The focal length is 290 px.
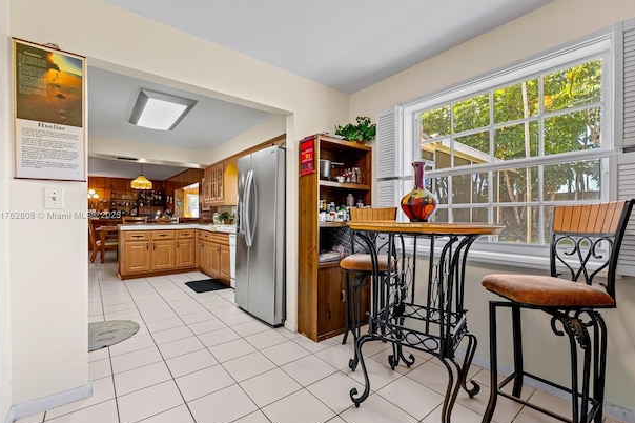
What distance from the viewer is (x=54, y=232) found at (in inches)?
70.7

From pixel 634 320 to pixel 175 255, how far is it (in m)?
5.81

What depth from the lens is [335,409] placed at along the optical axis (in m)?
1.72

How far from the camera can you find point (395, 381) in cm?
202

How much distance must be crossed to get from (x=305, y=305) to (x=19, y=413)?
6.40 ft

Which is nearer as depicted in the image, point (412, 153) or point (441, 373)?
point (441, 373)

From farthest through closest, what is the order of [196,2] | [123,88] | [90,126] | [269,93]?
[90,126], [123,88], [269,93], [196,2]

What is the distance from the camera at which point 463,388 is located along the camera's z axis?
192 centimetres

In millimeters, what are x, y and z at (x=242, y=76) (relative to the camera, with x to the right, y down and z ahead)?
(-669, -1203, 2652)

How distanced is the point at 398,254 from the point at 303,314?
1.10m

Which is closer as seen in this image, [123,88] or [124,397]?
[124,397]

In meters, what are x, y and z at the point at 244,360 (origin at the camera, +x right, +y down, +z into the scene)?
(-0.58, 1.18, 2.32)

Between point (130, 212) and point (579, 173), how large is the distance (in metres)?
12.6

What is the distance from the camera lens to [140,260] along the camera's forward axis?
504 centimetres

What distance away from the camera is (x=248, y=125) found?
4.58 m

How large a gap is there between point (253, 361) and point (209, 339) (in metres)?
0.63

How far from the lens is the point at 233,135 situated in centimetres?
511

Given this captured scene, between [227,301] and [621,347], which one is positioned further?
[227,301]

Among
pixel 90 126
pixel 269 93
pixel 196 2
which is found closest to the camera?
pixel 196 2

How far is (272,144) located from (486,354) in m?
3.38

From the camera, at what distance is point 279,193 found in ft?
9.90

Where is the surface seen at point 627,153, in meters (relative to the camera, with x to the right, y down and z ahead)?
(1.74, -0.33, 1.62)

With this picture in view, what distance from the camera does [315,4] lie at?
2.04 m
